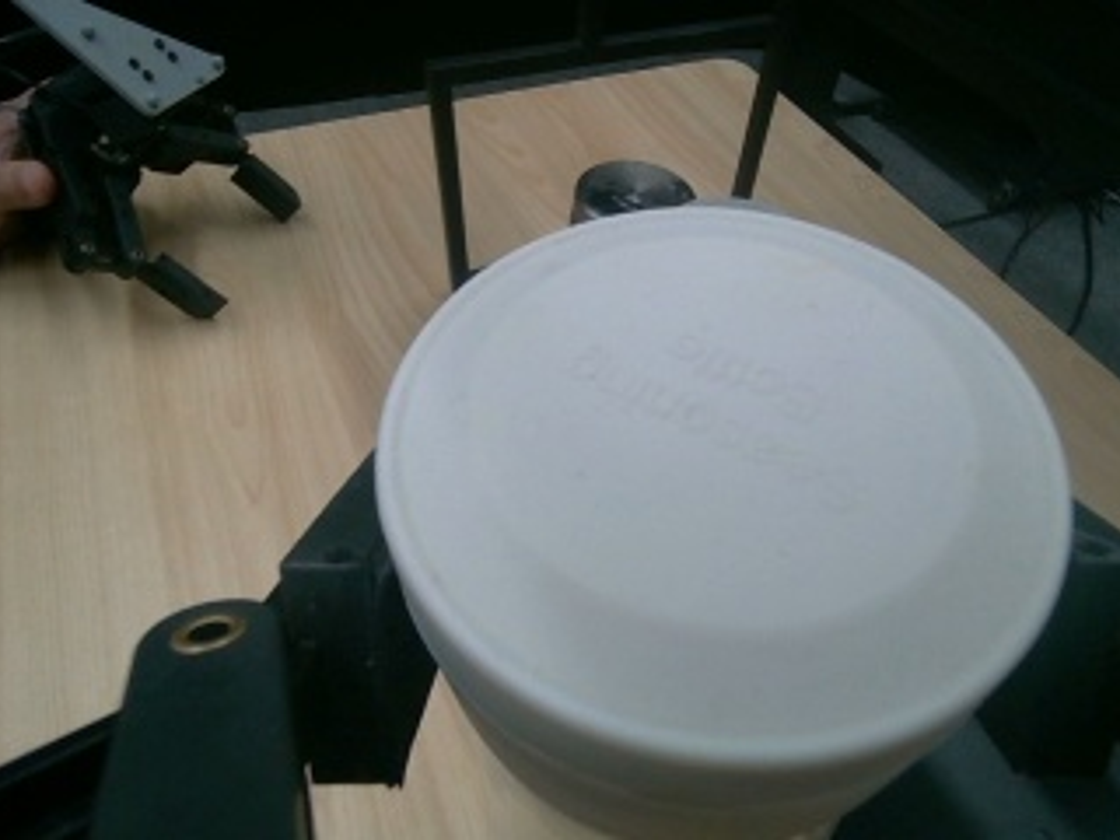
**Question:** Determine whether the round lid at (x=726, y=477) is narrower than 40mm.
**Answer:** no

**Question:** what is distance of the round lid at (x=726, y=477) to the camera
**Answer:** Roughly 6.5cm from the viewpoint.

